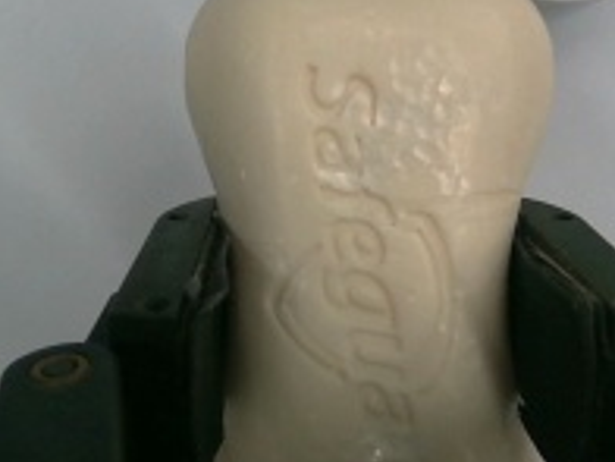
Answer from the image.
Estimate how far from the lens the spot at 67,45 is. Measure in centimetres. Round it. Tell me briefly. I'd estimate 19 centimetres.
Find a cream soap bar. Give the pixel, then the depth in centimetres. 365,262, 8 centimetres
